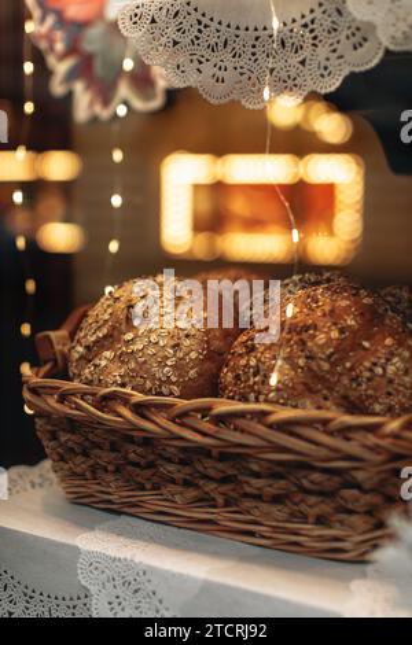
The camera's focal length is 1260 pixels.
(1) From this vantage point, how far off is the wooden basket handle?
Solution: 4.7 ft
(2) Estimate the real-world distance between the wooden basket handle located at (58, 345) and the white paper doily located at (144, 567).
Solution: 1.0 ft
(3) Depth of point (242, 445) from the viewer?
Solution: 3.9 ft
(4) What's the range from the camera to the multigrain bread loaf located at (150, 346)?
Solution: 4.3 ft
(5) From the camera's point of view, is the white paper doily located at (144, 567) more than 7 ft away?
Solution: no
